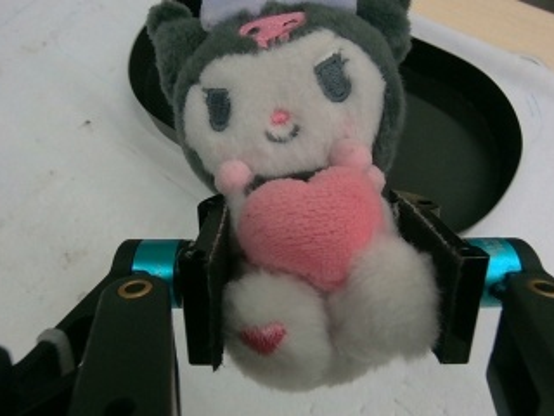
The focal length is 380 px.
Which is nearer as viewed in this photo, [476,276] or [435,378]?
[476,276]

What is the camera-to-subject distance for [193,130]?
0.263 feet

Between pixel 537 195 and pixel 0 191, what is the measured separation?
39.6 cm

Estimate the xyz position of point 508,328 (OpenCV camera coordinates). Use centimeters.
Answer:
(4.3, 2.2, 6.9)

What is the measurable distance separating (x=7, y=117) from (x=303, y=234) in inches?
14.28

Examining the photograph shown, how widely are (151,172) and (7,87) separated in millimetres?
178

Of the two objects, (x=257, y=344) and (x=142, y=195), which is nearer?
(x=257, y=344)

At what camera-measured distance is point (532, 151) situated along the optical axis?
0.864ft

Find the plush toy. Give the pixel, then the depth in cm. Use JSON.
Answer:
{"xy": [295, 182], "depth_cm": 7.0}

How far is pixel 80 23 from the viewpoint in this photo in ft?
1.190

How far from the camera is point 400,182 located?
0.263 metres

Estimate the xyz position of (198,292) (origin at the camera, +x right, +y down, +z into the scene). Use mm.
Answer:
(-15, 16, 72)

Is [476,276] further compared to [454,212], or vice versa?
[454,212]

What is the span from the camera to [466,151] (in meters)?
0.266

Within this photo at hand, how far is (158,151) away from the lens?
29.5 centimetres

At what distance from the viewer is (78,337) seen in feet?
0.225

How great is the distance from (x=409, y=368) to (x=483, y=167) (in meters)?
0.144

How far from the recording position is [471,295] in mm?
71
